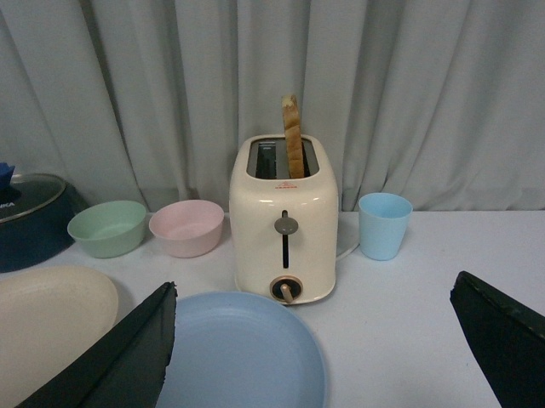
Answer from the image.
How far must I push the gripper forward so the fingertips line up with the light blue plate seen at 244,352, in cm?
Approximately 16.9 centimeters.
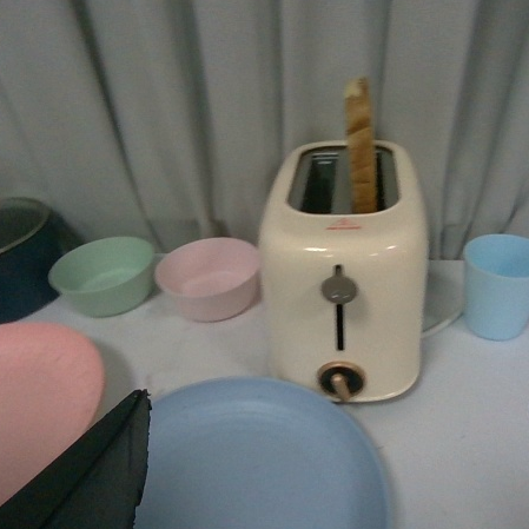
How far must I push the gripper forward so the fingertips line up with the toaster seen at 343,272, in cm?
Approximately 20.8 centimeters.
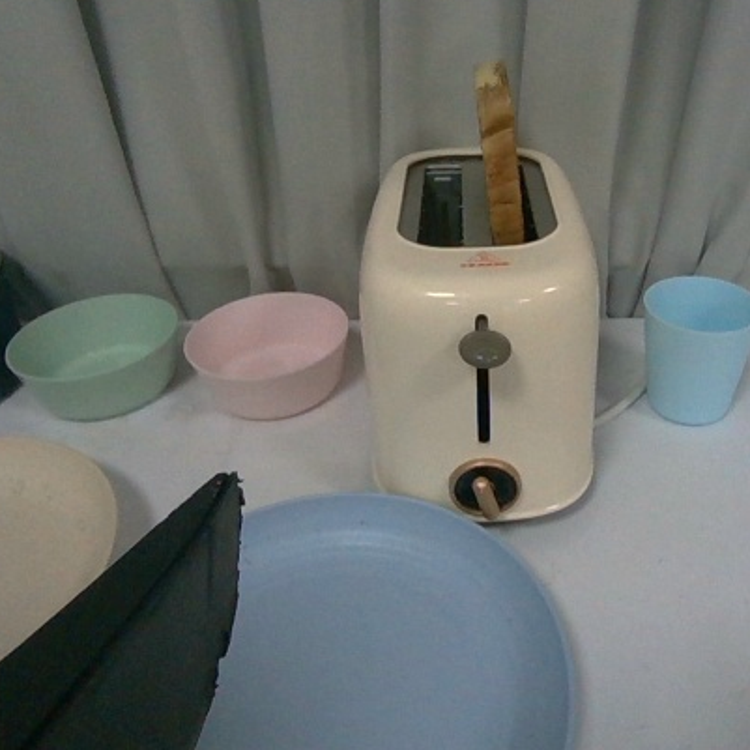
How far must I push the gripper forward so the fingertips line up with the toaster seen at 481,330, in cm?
Approximately 23.0 centimeters.
